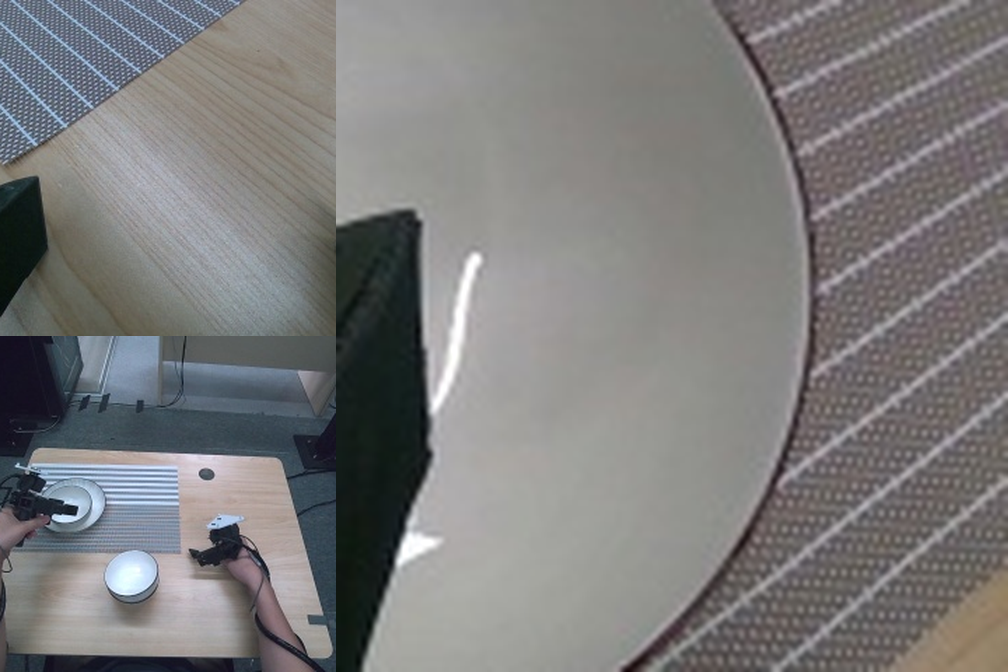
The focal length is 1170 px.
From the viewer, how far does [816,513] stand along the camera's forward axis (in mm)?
217

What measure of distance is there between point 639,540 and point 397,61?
0.302 feet

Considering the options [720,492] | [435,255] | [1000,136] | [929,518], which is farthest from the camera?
[1000,136]

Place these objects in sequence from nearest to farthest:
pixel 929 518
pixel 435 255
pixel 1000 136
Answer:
1. pixel 435 255
2. pixel 929 518
3. pixel 1000 136

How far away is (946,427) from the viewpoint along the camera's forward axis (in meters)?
0.232

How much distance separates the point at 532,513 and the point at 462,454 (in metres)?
0.015

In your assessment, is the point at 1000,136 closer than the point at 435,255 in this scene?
No

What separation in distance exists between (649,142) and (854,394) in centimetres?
6.5

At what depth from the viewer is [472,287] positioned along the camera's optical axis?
0.195 metres

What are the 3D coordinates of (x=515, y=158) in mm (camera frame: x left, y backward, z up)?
(27, -200, 31)

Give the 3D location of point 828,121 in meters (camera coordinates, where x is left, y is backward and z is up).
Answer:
(-0.032, -0.239, 0.045)

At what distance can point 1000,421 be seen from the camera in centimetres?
23.7

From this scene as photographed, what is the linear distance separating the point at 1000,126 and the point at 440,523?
15.2 centimetres

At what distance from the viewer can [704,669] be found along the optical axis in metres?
0.201

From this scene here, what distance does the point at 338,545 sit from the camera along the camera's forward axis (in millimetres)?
79

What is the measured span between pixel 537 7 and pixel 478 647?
0.108 metres

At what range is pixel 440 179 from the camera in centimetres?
19.7

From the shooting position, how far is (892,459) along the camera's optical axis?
22.6cm

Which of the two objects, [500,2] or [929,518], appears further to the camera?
[929,518]

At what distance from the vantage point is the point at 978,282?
24.4 centimetres

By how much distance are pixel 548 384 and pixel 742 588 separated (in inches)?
1.98

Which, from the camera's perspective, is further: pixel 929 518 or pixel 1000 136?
pixel 1000 136

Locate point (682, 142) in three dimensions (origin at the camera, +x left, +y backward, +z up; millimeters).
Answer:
(-2, -196, 33)
